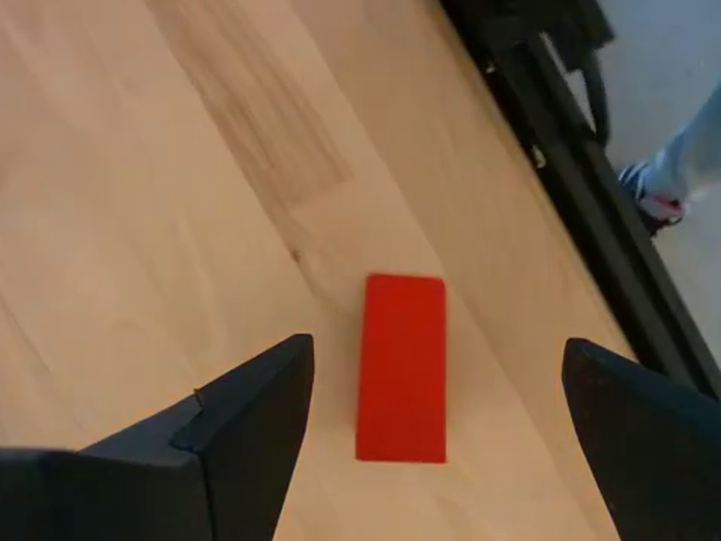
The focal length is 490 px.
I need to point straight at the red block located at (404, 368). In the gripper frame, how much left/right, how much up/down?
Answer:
Left: 0.5 centimeters; down: 3.7 centimeters.
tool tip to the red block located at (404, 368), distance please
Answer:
7.0 centimeters.
